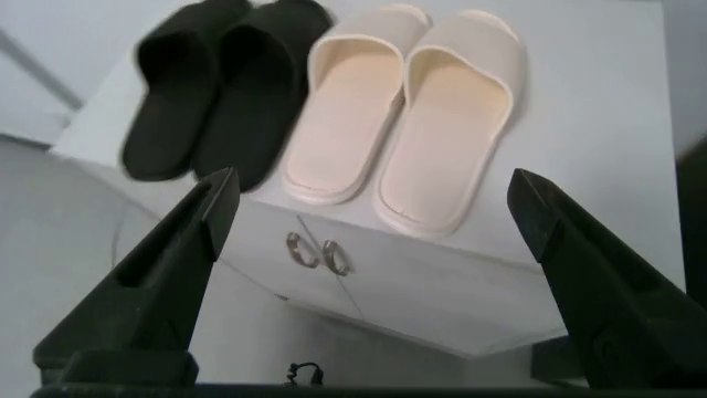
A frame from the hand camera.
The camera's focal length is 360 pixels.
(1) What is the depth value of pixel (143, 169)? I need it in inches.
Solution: Roughly 14.8 inches.
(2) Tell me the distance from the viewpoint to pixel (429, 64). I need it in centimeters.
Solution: It's roughly 38.7 centimeters from the lens.
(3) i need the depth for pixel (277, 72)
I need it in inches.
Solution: Looks like 16.3 inches.
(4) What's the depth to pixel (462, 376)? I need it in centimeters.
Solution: That's 91.0 centimeters.
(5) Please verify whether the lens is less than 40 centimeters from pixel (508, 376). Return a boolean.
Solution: false
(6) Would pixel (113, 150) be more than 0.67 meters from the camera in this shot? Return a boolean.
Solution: false
